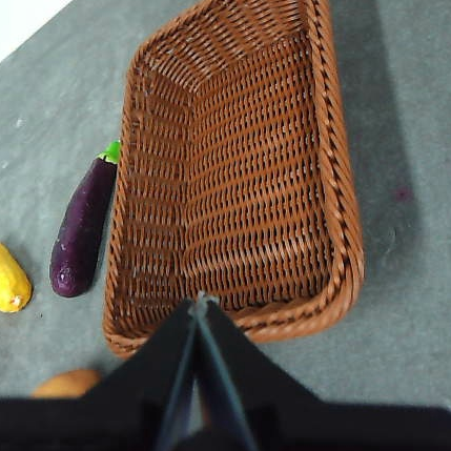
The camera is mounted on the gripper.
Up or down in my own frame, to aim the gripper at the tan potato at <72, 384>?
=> To aim directly at the tan potato at <72, 384>, the end effector must shift, in its own frame, down.
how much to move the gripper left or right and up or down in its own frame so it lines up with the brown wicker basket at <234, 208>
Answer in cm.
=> The in-plane displacement from the gripper axis to the brown wicker basket at <234, 208> amounts to 2.5 cm to the right and 5.1 cm down.
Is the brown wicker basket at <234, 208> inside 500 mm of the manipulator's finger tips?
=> yes
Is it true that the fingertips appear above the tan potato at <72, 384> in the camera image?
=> Yes.
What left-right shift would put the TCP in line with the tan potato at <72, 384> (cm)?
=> In the left-right direction, the tan potato at <72, 384> is displaced from the claw by 10.2 cm to the left.
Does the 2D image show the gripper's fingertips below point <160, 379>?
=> No.
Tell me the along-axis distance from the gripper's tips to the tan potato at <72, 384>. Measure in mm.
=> Along the gripper's pointing direction, the tan potato at <72, 384> lies ahead of the fingertips by 184 mm.
